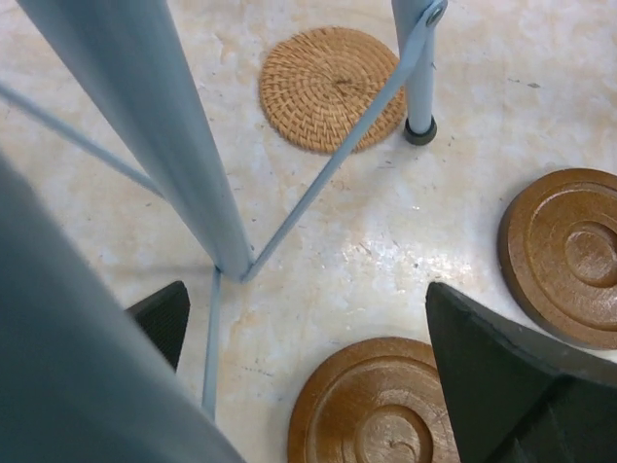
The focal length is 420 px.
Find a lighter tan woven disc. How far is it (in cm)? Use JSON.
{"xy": [328, 68], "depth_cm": 28.4}
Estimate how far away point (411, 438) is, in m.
0.220
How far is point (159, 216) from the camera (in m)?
0.256
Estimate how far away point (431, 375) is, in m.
0.227
